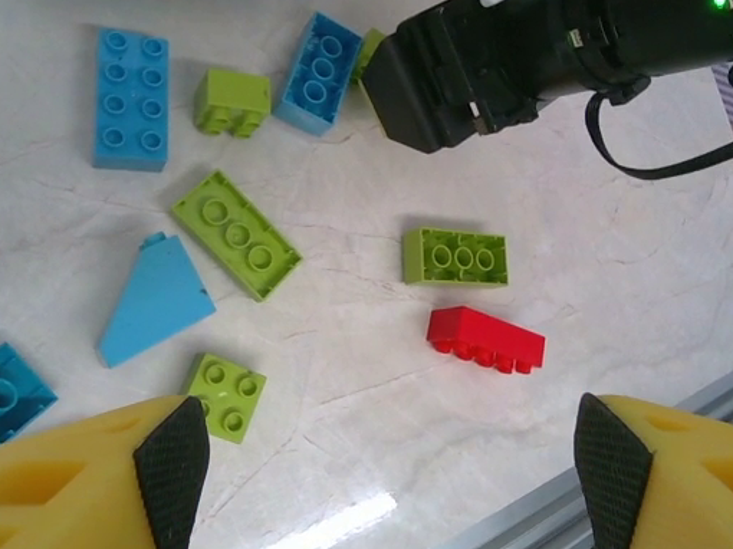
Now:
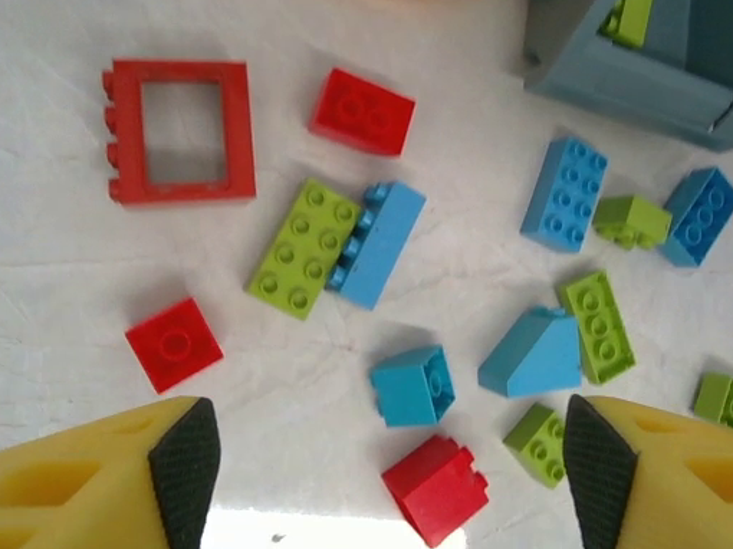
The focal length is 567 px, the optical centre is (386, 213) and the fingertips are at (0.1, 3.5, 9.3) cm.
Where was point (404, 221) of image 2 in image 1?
out of view
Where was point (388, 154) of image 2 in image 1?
out of view
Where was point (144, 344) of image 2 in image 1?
out of view
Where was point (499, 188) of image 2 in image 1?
[39, 123]
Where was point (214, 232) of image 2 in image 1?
out of view
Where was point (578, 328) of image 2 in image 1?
[195, 247]
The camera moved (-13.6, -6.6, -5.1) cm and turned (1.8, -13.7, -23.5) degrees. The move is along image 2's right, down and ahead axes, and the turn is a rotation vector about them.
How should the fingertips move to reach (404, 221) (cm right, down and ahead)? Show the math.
Match in image 1: out of view, so can't triangulate
Depth by eye ≈ 28.2 cm
Right of the camera = (x - centre x) × depth / focal length = (404 - 386) × 28.2 / 567 = 0.9 cm
Down from the camera = (y - centre y) × depth / focal length = (221 - 213) × 28.2 / 567 = 0.4 cm
From the fingertips = (right, down, depth) - fingertips = (0.9, 0.4, 28.2) - (0.1, 3.5, 9.3) = (0.8, -3.1, 18.9) cm
Would closing now pinch that exact spot? no
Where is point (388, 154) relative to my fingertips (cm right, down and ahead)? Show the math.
Match in image 1: out of view, so can't triangulate
Depth by eye ≈ 29.5 cm
Right of the camera = (x - centre x) × depth / focal length = (388 - 386) × 29.5 / 567 = 0.1 cm
Down from the camera = (y - centre y) × depth / focal length = (154 - 213) × 29.5 / 567 = -3.1 cm
From the fingertips = (right, down, depth) - fingertips = (0.1, -3.1, 29.5) - (0.1, 3.5, 9.3) = (0.0, -6.6, 20.2) cm
Would closing now pinch that exact spot? no
